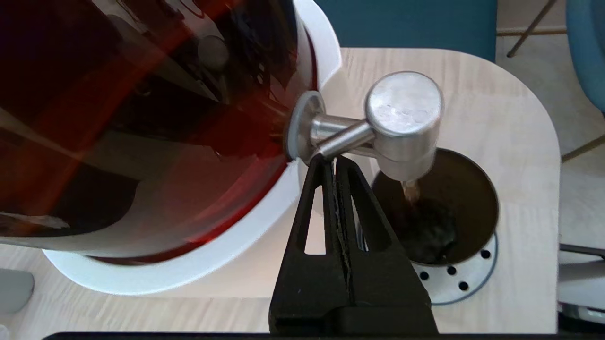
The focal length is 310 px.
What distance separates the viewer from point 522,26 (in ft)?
3.372

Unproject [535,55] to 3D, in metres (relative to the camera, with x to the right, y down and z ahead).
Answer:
(0.775, -0.402, 1.022)

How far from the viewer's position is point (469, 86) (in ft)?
1.226

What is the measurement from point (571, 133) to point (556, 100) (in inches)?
4.55

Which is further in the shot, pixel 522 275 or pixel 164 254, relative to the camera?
pixel 522 275

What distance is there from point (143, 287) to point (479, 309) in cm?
30.2

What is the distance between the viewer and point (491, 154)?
0.347 metres

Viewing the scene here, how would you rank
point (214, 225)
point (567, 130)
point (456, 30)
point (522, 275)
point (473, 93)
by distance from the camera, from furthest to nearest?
point (567, 130)
point (456, 30)
point (473, 93)
point (522, 275)
point (214, 225)

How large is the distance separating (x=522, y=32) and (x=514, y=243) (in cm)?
104.5

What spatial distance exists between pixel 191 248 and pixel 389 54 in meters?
0.398

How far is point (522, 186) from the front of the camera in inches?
12.78

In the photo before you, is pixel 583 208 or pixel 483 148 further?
pixel 583 208

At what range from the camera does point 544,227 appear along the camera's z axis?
30.4 cm

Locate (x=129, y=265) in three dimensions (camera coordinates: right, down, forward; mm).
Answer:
(-76, 40, 136)

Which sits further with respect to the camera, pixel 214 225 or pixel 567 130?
pixel 567 130

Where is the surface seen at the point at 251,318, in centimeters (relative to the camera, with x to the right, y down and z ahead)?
(-6.0, 16.7, 36.1)

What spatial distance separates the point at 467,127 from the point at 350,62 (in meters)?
0.186

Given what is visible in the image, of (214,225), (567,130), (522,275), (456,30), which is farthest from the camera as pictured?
(567,130)

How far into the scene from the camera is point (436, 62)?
0.400 meters

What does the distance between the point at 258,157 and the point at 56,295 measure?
0.522m

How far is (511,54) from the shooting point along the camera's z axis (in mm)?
1041

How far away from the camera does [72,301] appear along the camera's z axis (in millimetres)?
448

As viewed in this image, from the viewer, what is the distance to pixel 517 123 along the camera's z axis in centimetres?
34.6
